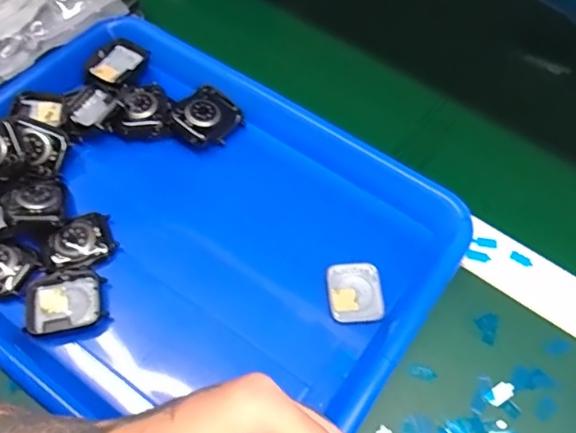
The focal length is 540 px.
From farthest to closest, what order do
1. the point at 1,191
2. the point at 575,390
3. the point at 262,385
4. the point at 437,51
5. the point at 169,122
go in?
the point at 437,51
the point at 169,122
the point at 1,191
the point at 575,390
the point at 262,385

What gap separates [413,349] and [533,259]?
11.3 cm

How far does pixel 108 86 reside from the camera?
0.410 meters

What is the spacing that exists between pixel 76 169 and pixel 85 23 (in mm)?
116

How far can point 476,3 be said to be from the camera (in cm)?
164.9

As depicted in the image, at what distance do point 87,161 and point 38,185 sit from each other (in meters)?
0.044

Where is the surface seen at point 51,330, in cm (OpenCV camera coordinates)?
(-14.1, 6.8, 32.4)

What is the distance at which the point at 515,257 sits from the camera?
0.369m

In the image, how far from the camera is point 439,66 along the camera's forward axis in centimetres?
177.4

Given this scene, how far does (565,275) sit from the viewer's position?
36.5cm

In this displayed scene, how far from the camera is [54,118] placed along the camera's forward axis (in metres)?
0.400

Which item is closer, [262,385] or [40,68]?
[262,385]

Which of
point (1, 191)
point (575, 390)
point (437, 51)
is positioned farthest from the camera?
point (437, 51)

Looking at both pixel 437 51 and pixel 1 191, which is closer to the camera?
pixel 1 191

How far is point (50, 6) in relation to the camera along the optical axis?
397 mm

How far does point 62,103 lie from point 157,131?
0.072 metres

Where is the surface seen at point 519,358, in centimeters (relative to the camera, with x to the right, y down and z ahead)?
(14.4, 8.8, 33.4)

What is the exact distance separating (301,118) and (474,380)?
208mm

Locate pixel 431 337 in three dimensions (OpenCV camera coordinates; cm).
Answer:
(9.0, 7.5, 33.5)

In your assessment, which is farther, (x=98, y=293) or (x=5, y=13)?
(x=5, y=13)

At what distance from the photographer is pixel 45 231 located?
353 mm

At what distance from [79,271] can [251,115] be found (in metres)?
0.166

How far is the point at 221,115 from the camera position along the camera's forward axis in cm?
39.8
